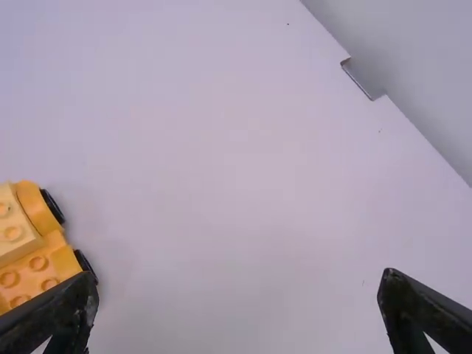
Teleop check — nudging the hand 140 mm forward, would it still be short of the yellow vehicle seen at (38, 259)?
no
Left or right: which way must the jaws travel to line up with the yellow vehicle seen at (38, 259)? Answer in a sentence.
With the gripper as reference, the yellow vehicle seen at (38, 259) sits to the left.
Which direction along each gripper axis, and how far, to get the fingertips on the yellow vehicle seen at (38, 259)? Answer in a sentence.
The hand-frame displacement from the fingertips to the yellow vehicle seen at (38, 259) is 122 mm left, 47 mm down and 65 mm forward.
